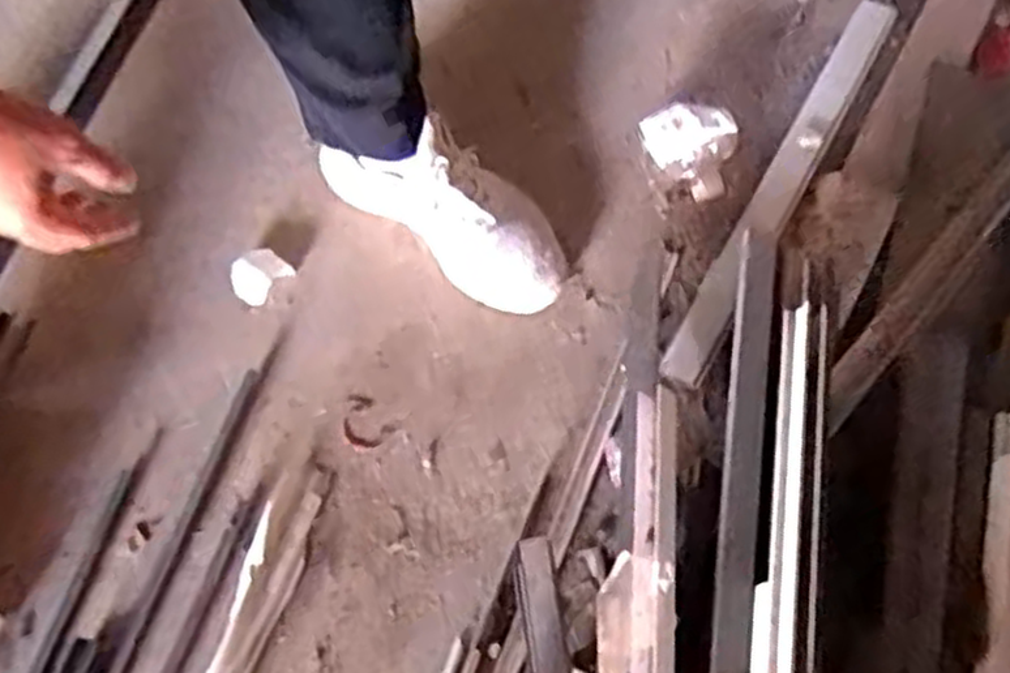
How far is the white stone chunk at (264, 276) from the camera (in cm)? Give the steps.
Edge pixels: (235, 296), (278, 255)
Real size: about 5.8 cm
Size in the image = sqrt((278 - 235)^2 + (296 - 255)^2) = 59 px
Focal length: about 1000 px
Depth = focal length * real size / size in the image = 1000 * 5.8 / 59 = 98.3 cm
